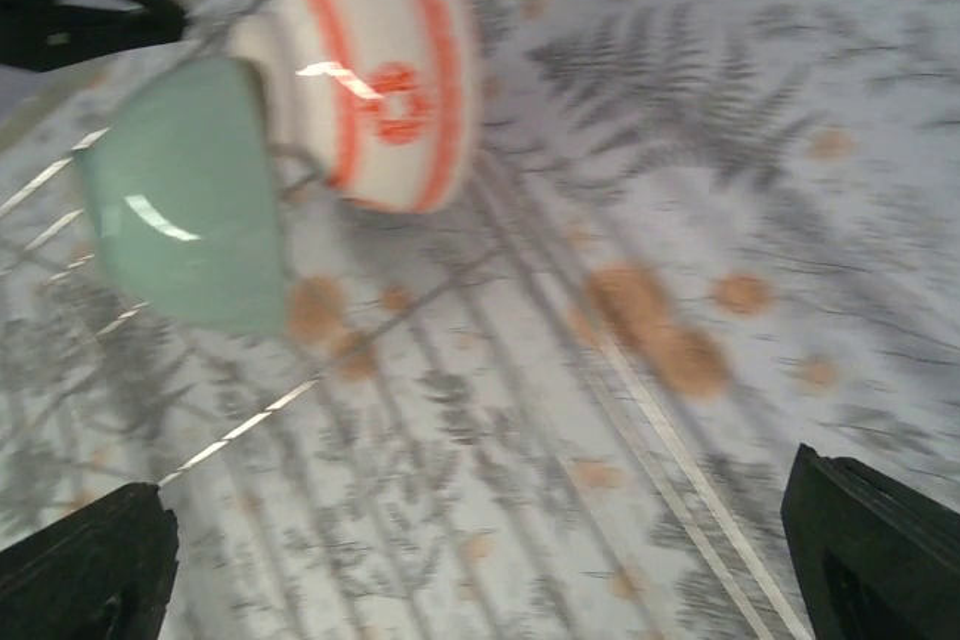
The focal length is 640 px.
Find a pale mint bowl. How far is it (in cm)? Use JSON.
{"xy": [176, 173], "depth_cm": 21.7}
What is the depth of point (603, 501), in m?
0.281
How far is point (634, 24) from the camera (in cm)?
34.7
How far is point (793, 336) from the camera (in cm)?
27.3
